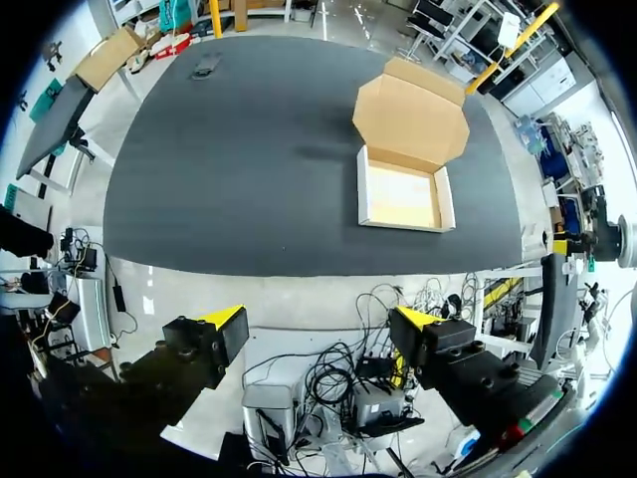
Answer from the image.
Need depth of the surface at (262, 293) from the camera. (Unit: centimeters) 102.5 cm.
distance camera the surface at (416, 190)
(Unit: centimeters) 39.5 cm.
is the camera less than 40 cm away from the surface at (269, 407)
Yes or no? No.
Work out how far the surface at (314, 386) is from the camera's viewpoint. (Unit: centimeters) 84.2 cm.
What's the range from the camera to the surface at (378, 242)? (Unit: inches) 14.3 in.
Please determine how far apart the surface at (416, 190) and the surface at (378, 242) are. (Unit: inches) 5.7 in.
